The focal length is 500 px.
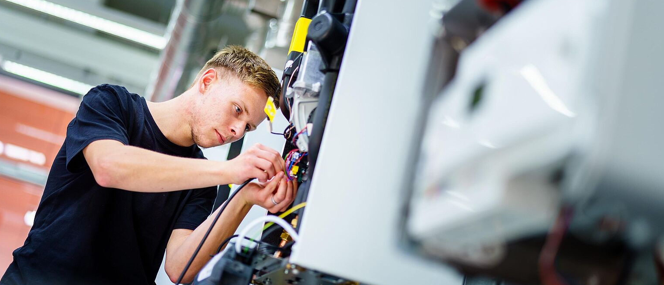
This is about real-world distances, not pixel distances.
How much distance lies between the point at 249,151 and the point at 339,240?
1.33 feet

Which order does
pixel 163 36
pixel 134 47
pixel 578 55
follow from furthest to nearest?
pixel 134 47, pixel 163 36, pixel 578 55

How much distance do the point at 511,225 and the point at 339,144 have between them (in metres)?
0.29

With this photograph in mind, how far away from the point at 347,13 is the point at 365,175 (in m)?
0.34

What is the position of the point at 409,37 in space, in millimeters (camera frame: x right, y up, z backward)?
(113, 154, -739)

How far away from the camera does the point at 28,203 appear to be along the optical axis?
689 cm

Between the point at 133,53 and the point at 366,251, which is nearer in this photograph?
the point at 366,251

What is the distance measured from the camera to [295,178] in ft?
3.35

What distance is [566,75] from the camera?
384 mm

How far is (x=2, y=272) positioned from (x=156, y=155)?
7082 millimetres

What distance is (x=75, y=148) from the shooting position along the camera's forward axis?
113cm

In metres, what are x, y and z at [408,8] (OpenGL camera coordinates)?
(0.11, 0.20, -0.75)

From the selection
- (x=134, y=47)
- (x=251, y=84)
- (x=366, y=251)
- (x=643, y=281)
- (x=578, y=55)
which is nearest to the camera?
(x=578, y=55)

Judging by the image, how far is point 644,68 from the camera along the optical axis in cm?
37

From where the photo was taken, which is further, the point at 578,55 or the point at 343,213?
the point at 343,213

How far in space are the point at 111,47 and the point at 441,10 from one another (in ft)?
17.9

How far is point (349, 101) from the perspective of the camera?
0.70 metres

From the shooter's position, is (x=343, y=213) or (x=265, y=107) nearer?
(x=343, y=213)

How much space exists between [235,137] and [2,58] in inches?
203

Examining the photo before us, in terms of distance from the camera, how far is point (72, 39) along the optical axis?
5.30 metres

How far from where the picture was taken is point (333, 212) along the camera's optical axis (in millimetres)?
665

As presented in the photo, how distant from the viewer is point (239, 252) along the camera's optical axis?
794mm

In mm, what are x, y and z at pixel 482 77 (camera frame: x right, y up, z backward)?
(138, 59, -460)
